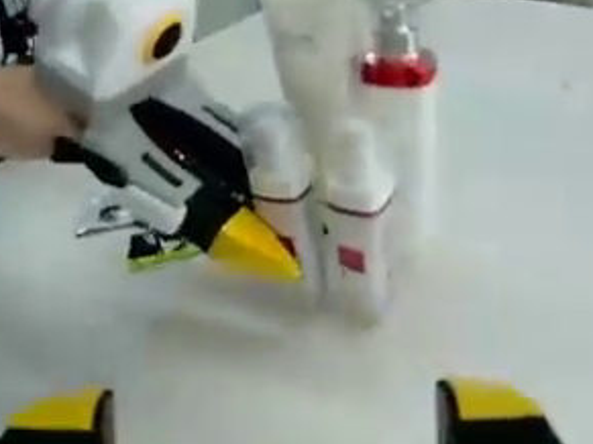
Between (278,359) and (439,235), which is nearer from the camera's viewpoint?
(278,359)

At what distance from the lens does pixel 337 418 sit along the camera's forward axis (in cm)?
19.4

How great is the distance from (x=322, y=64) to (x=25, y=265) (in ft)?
1.000

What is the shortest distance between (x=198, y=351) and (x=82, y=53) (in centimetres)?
17.4

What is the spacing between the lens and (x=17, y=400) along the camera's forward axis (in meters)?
0.215

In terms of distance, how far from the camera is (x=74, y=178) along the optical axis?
0.440 m

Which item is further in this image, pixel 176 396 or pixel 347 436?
pixel 176 396

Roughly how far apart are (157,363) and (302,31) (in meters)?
0.206

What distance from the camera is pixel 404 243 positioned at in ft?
0.862

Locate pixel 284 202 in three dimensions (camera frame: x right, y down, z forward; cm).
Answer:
(-0.6, -0.9, 20.2)

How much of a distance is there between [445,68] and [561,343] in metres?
0.421

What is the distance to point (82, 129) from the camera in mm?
195

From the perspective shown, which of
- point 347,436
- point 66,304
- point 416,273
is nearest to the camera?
point 347,436

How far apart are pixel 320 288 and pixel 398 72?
0.128 metres

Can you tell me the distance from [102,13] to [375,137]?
13.4cm

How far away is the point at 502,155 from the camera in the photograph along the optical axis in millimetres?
344

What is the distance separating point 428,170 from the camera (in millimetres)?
231

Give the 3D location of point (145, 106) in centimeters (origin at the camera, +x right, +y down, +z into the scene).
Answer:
(-8.4, -6.4, 22.2)

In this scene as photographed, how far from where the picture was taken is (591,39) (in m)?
0.577

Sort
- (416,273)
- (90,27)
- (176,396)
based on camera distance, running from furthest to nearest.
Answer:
(416,273) → (176,396) → (90,27)

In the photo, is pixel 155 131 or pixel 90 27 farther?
pixel 155 131

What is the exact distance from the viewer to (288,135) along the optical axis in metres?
0.189

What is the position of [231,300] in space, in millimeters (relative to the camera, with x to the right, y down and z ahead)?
(-41, 50, 267)
